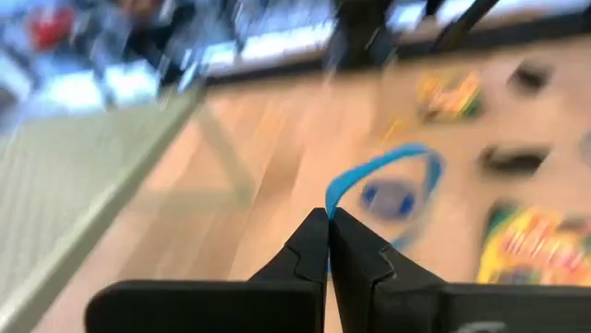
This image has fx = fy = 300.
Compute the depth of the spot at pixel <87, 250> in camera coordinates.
17.4cm
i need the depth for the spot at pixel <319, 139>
43.3cm
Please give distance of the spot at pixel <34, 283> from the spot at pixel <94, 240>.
3.3cm
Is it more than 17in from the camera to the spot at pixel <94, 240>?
nope
